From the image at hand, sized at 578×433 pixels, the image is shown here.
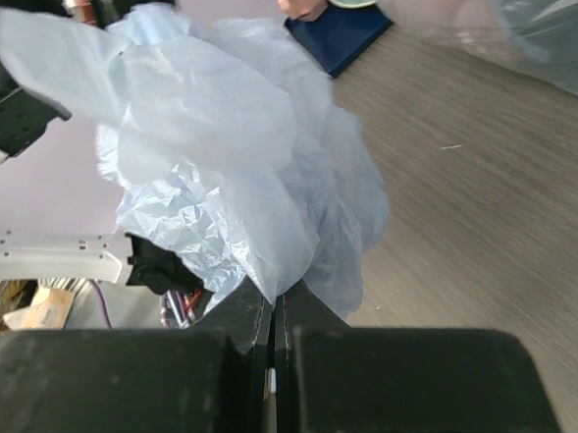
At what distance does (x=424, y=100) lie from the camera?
51.2cm

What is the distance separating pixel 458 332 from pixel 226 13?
0.798 m

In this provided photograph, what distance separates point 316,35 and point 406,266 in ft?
1.459

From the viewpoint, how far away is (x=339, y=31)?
0.641 metres

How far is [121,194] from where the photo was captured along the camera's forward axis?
0.854 m

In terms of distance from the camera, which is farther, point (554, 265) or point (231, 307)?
point (554, 265)

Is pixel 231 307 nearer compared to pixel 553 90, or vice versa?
pixel 231 307

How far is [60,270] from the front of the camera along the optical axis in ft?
1.652

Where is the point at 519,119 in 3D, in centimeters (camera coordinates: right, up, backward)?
(25.8, 10.8, -43.0)

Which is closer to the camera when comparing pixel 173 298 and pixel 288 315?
pixel 288 315

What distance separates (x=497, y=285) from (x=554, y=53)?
21.9cm

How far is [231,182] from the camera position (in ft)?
0.374

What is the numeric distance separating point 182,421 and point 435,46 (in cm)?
59.4

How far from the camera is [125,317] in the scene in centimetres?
78.9

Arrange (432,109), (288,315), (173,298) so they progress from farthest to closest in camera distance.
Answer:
(173,298), (432,109), (288,315)

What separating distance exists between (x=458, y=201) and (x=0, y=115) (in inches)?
18.07

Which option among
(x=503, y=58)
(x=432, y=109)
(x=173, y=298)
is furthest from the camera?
(x=173, y=298)

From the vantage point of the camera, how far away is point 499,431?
0.095 feet

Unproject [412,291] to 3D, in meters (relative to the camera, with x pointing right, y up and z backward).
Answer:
(0.143, -0.086, -0.446)

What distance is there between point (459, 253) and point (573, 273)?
4.04 inches

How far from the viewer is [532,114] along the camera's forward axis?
423 millimetres

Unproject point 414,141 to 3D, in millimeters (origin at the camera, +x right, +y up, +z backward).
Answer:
(163, 97, -502)

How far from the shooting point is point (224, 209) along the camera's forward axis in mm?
111
